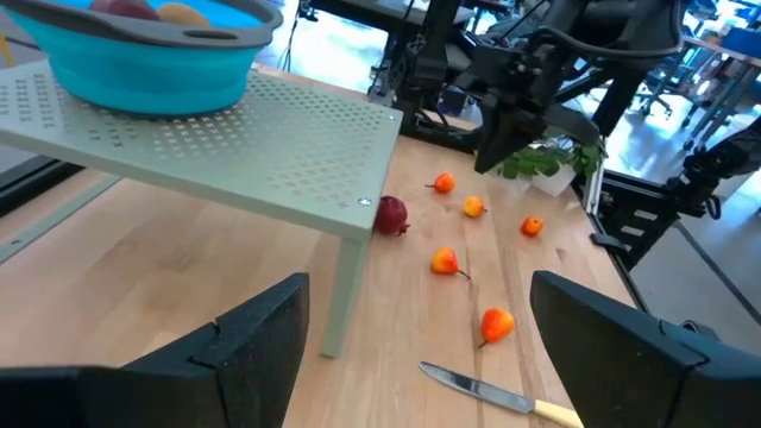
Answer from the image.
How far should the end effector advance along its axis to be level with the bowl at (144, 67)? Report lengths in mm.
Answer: 170
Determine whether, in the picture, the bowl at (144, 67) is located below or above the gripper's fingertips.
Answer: above
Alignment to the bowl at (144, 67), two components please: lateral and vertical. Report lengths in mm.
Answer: left: 167 and up: 63
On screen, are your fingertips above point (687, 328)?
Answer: yes
